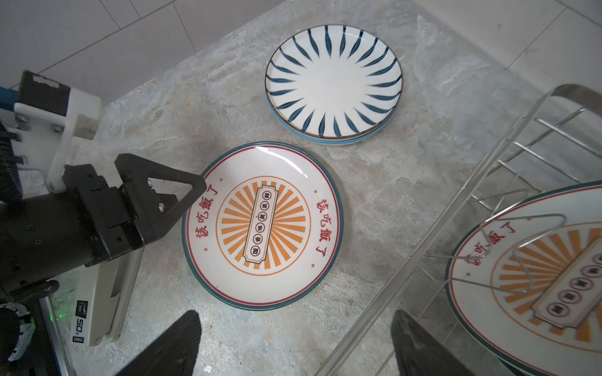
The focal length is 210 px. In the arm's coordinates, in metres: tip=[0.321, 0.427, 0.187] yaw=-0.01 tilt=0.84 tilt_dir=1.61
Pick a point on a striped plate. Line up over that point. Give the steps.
Striped plate: at (333, 72)
Where the gripper would land: (295, 303)
Gap right in the picture: about 0.064 m
Gap up in the picture: about 0.312 m
Picture right, in the arm's axes = (cos(yaw), sin(yaw)) = (cos(-0.01), sin(-0.01)) = (1.000, -0.010)
Picture up, in the arm's axes = (-sin(yaw), cos(yaw)) = (0.010, 1.000)
Move = gap right * picture right + gap up * picture up = 0.064 * (1.000, -0.010) + 0.312 * (0.010, 1.000) = (0.067, 0.311) m
Target = tip + move = (0.321, 0.427) + (0.067, 0.311) = (0.388, 0.738) m
Distance to move = sqrt(0.067^2 + 0.311^2) = 0.318 m
Lined up before the move (within 0.02 m)? 0.318 >= 0.02, so no
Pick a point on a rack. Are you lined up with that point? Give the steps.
Rack: at (515, 162)
Where the gripper would land: (295, 303)
Gap right in the picture: about 0.305 m
Gap up in the picture: about 0.167 m
Picture right, in the arm's axes = (cos(yaw), sin(yaw)) = (cos(-0.01), sin(-0.01)) = (1.000, -0.010)
Picture up, in the arm's axes = (-sin(yaw), cos(yaw)) = (0.010, 1.000)
Move = gap right * picture right + gap up * picture up = 0.305 * (1.000, -0.010) + 0.167 * (0.010, 1.000) = (0.307, 0.164) m
Target = tip + move = (0.321, 0.427) + (0.307, 0.164) = (0.628, 0.591) m
Distance to move = sqrt(0.307^2 + 0.164^2) = 0.348 m
Lined up (within 0.02 m)? 0.348 >= 0.02, so no
